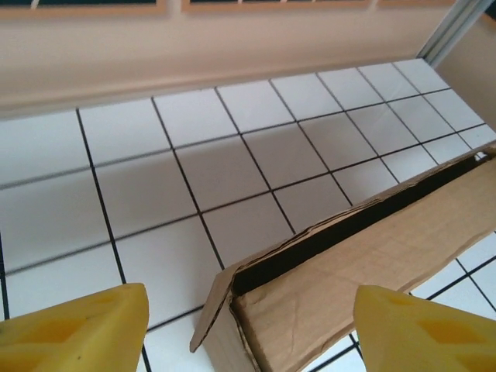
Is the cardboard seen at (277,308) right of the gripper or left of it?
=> Right.
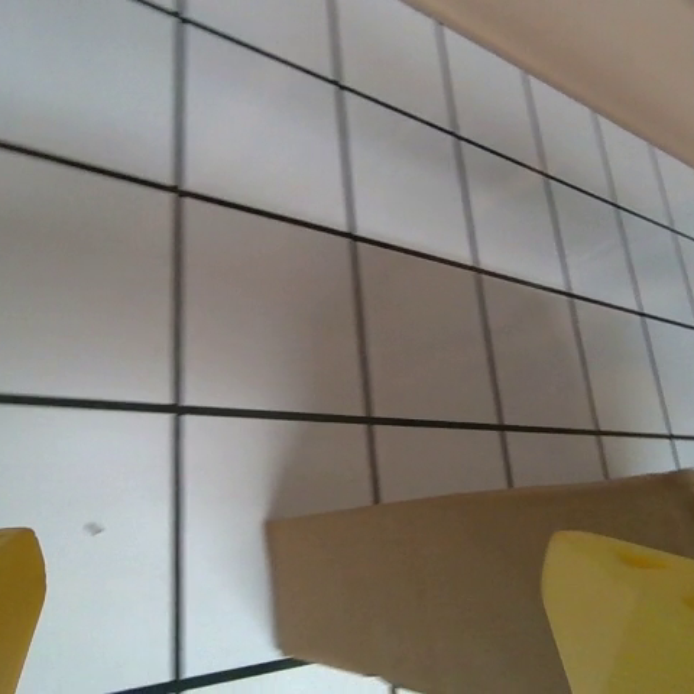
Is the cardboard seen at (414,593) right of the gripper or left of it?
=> Right.
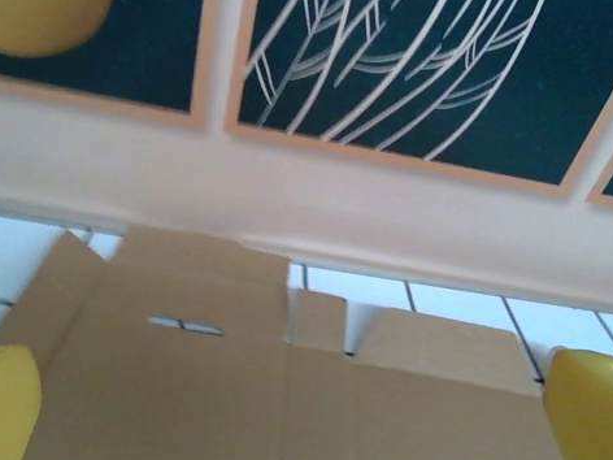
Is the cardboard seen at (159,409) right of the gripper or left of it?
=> Left.
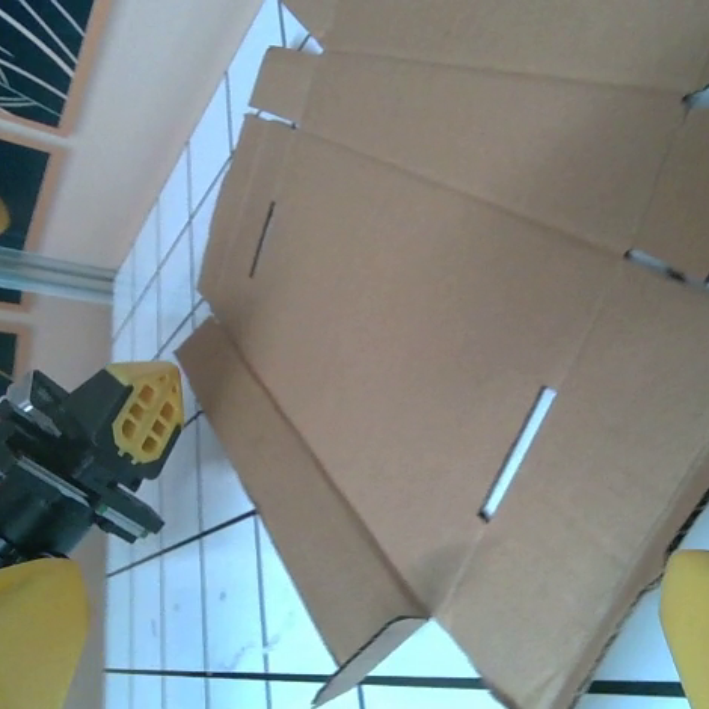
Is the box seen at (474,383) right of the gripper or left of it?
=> Right.
